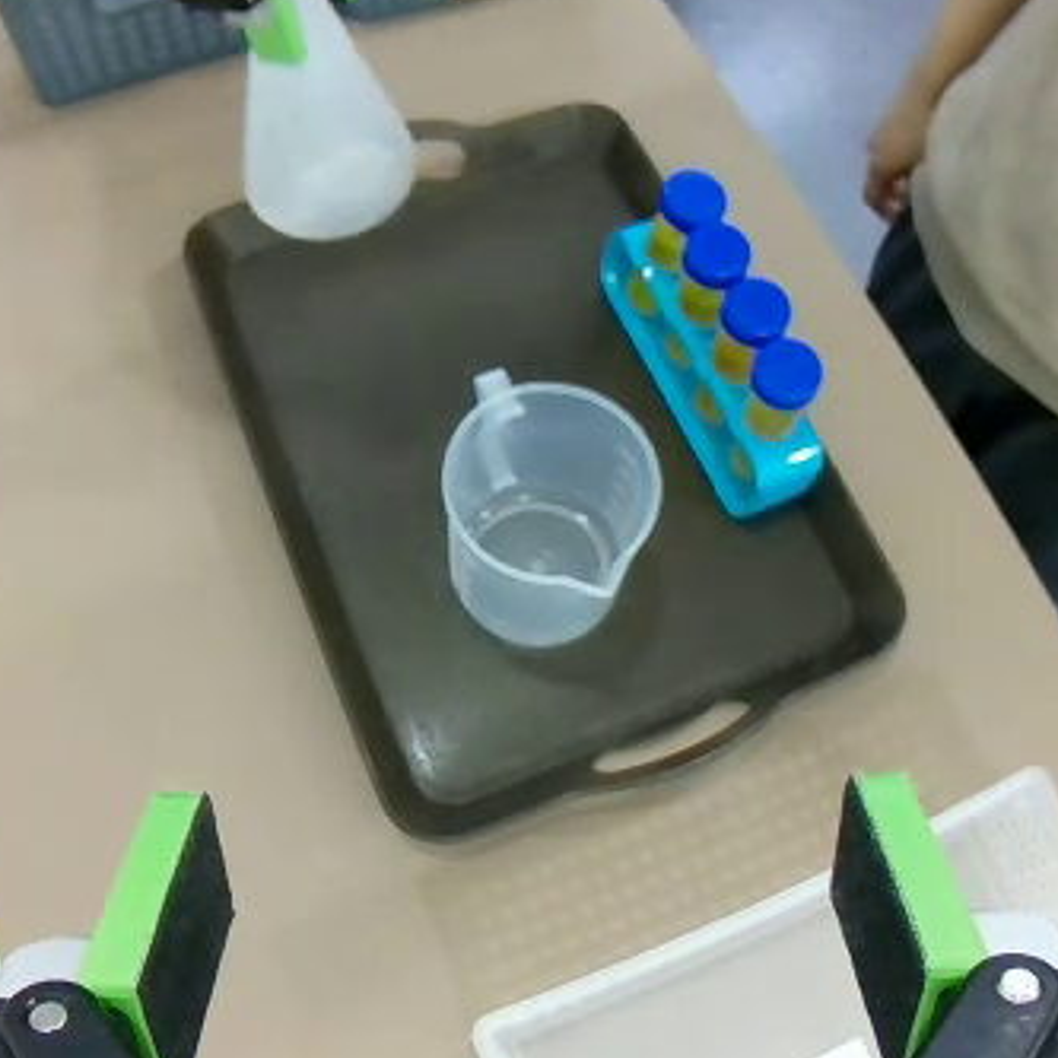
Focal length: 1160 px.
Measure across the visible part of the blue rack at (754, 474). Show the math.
Physical span ~ 17.3 cm
Edges: (635, 228), (786, 500)
Span in the image = sqrt((786 - 635)**2 + (500 - 228)**2) = 311 px
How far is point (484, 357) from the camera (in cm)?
65.6
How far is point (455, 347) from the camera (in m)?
0.66
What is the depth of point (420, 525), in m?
0.61
